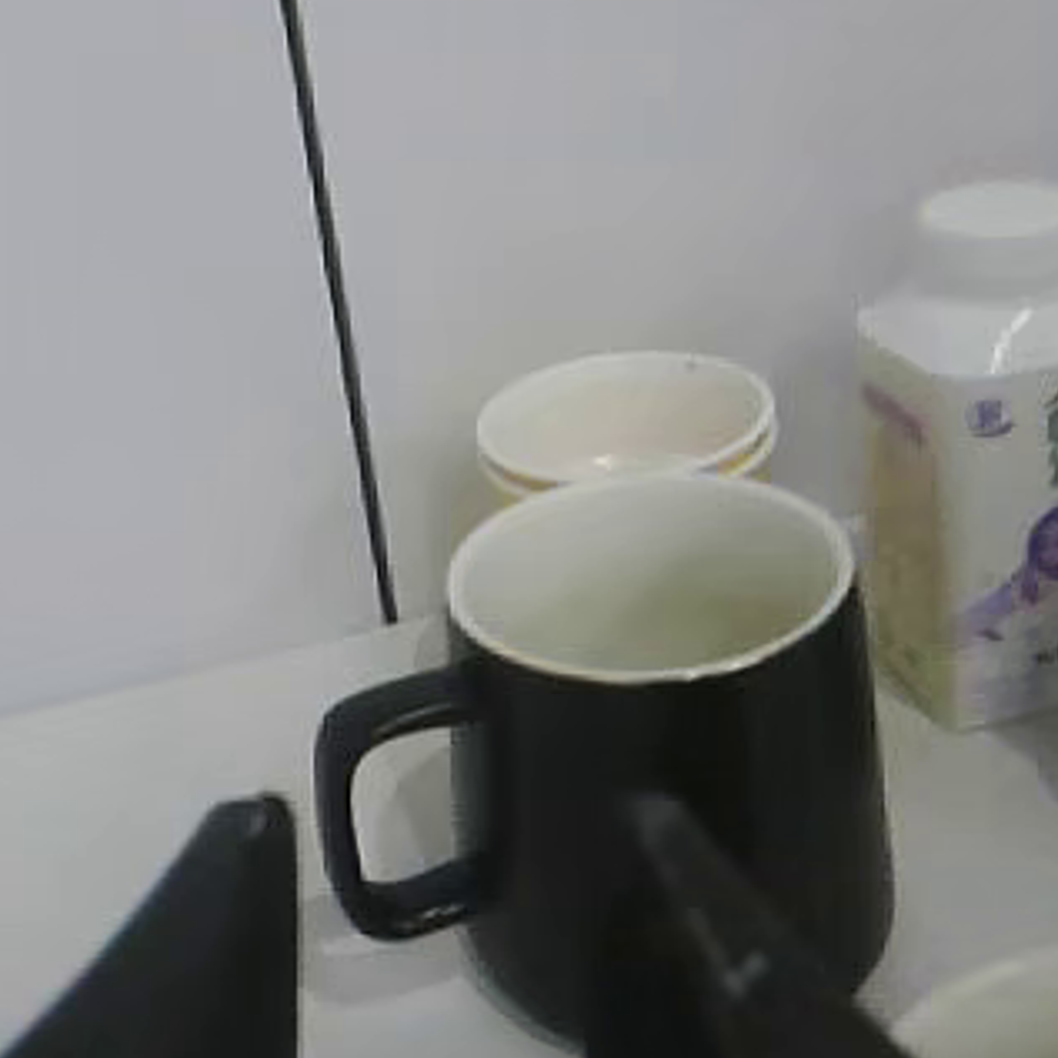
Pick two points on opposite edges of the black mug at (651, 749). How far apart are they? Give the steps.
Physical span ≈ 10.6 cm
Edge pixels: (319, 797), (874, 718)
Apparent span = √((874 - 319)² + (797 - 718)²) = 561 px
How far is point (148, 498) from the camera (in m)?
0.45
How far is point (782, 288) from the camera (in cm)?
47.5
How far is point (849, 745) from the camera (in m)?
0.31
